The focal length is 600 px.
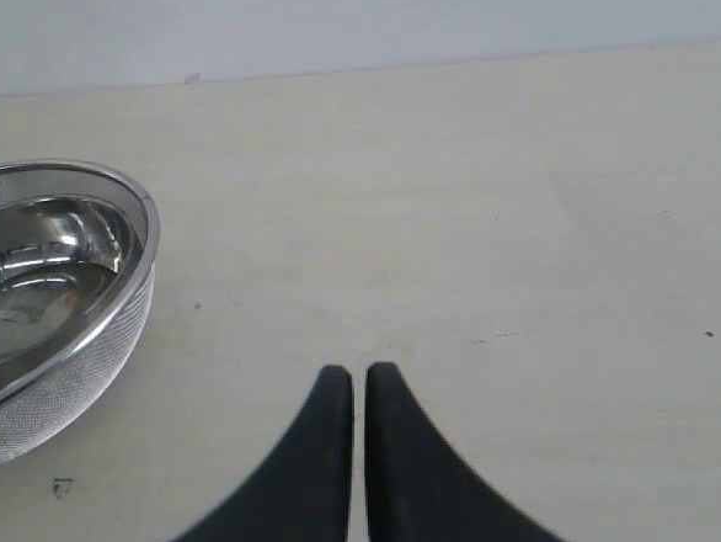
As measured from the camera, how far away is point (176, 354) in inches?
14.07

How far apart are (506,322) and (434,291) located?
0.049 meters

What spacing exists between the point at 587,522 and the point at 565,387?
0.070m

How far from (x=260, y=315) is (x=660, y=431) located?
224mm

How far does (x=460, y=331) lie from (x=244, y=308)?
5.29 inches

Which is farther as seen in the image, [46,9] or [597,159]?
[46,9]

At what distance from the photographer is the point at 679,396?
303mm

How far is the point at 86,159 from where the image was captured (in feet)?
1.817

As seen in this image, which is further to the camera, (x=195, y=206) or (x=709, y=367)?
(x=195, y=206)

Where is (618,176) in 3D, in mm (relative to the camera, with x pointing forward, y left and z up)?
(452, -192, 70)

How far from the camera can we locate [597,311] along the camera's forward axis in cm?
35.1

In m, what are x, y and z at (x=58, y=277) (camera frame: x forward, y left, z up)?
(0.356, 0.176, -0.004)

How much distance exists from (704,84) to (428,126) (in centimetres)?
25.5

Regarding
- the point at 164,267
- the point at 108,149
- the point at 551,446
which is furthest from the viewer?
the point at 108,149

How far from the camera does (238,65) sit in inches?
25.81

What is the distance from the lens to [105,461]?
30.7cm

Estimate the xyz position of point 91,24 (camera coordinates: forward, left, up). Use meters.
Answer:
(0.630, 0.281, 0.258)

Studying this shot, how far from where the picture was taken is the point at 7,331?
0.331 metres

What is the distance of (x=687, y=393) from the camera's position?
0.304m

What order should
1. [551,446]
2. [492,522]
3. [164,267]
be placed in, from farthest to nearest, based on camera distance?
[164,267]
[551,446]
[492,522]

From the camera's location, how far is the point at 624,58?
612mm

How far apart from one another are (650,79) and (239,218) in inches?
16.01

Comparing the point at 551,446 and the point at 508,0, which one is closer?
the point at 551,446
